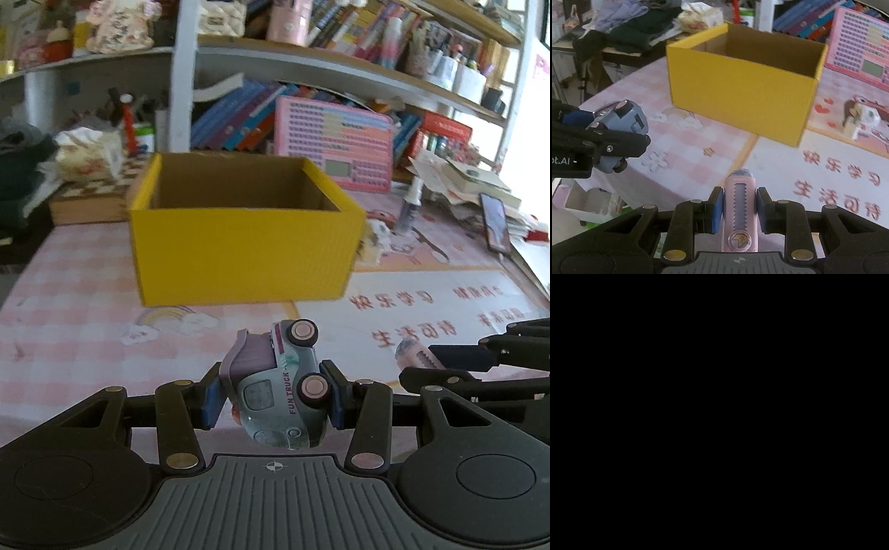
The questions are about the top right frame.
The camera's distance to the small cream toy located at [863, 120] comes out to 344 mm.
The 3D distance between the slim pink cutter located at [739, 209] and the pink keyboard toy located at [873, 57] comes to 656 mm.
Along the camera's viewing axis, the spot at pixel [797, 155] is 310 mm out.
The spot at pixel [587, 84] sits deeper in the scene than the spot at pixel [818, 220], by 1090 mm.
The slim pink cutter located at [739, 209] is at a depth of 127 mm.
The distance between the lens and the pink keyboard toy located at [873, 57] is 507 mm.
